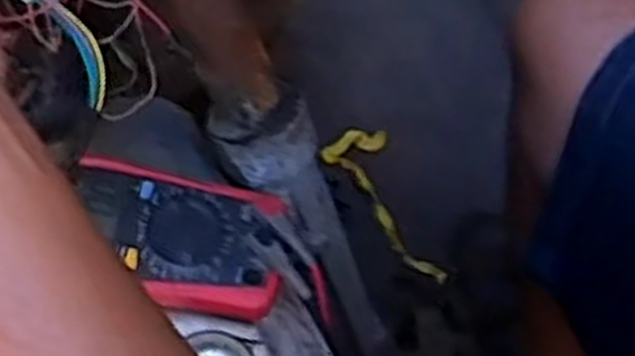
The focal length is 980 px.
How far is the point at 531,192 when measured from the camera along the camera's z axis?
0.748 m

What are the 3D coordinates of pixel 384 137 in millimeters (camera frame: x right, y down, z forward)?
(84, -52, 1231)

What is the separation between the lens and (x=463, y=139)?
1.227m

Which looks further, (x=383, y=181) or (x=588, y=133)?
(x=383, y=181)

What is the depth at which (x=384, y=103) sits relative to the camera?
1.250 m

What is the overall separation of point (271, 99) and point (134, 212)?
0.113m

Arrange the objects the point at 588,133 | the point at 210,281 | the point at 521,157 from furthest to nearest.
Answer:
the point at 521,157
the point at 588,133
the point at 210,281

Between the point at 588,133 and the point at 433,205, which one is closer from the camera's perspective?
the point at 588,133

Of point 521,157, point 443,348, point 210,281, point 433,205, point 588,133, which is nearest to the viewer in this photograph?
point 210,281

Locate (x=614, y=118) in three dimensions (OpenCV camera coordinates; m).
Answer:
(0.205, -0.041, 0.678)

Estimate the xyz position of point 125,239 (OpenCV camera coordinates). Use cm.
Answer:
(-10.2, 3.3, 52.1)

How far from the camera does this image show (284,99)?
23.36 inches

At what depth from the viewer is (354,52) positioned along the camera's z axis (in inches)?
49.90

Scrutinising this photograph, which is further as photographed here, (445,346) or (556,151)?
(445,346)

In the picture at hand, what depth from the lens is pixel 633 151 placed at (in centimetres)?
67.4

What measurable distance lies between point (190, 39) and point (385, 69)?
2.430 ft

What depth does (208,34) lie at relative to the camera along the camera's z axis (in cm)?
54.9

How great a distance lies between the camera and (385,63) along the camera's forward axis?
1269mm

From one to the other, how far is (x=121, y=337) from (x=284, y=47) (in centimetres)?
96.4

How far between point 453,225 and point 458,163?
0.080 meters

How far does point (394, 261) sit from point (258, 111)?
577 mm

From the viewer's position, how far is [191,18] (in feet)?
1.771

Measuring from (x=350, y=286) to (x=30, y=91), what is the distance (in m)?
0.286
